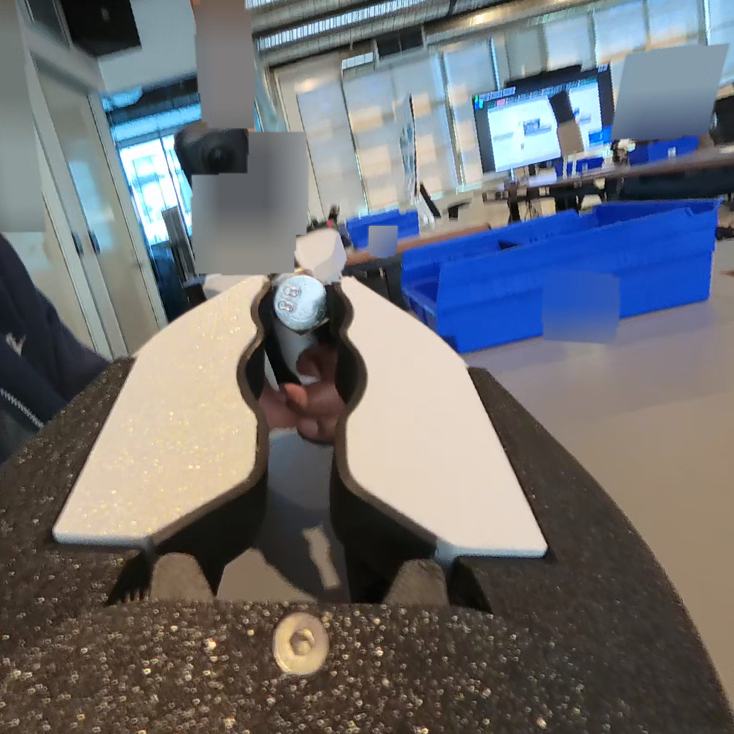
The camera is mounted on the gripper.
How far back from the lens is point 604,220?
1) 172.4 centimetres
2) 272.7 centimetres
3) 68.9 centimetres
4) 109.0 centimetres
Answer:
3) 68.9 centimetres
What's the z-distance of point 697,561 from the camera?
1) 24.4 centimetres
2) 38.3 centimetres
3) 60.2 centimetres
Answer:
1) 24.4 centimetres
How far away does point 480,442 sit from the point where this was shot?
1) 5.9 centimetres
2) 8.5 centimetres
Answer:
2) 8.5 centimetres
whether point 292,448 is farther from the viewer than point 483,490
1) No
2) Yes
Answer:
2) Yes
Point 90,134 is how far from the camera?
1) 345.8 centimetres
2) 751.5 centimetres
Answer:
1) 345.8 centimetres
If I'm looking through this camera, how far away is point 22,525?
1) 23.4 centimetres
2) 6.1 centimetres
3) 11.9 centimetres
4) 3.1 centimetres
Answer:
2) 6.1 centimetres
